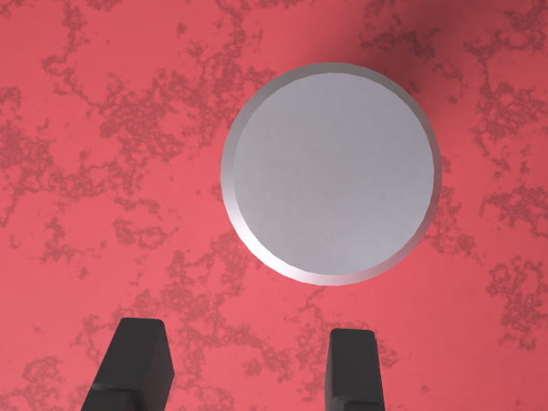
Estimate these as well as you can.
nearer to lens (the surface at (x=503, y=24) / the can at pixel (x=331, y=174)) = the can at pixel (x=331, y=174)
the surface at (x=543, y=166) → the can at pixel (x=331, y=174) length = 183 mm
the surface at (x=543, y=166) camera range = 253 mm
